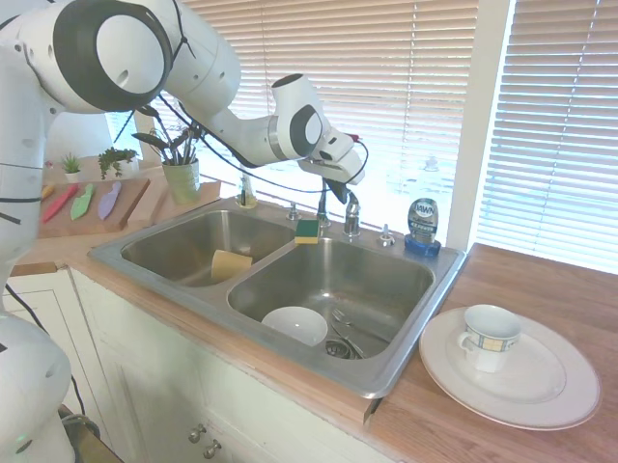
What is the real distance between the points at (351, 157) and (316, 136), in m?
0.11
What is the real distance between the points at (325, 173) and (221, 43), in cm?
42.7
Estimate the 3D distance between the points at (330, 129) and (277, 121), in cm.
15.1
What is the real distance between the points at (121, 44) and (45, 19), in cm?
7.8
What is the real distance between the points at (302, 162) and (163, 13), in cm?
52.8
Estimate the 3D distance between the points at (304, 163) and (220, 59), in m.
0.44
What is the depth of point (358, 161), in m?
0.81
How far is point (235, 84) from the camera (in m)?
0.54
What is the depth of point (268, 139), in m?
0.72
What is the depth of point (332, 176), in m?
0.88
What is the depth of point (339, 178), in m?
0.86
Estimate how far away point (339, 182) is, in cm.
90.4
